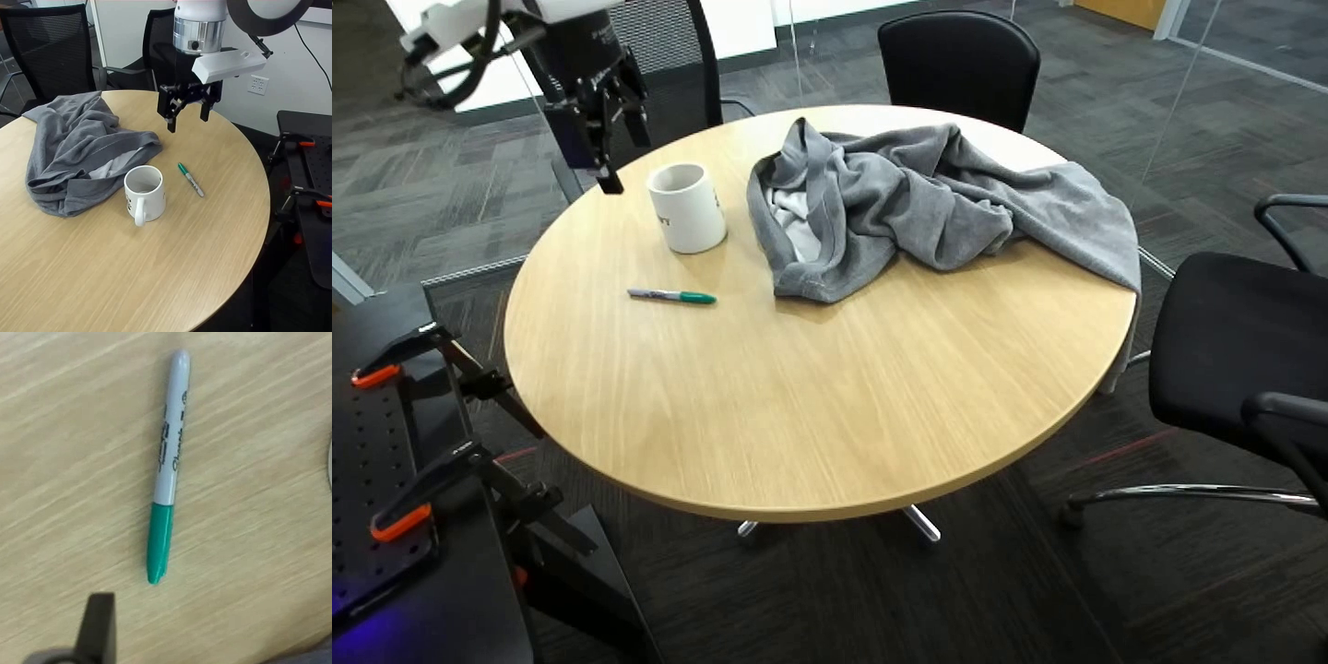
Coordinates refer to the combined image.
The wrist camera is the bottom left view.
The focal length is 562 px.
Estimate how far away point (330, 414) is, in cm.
33.2
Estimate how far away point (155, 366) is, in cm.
31.2
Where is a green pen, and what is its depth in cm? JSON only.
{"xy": [167, 465], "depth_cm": 31.9}
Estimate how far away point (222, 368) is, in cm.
31.7
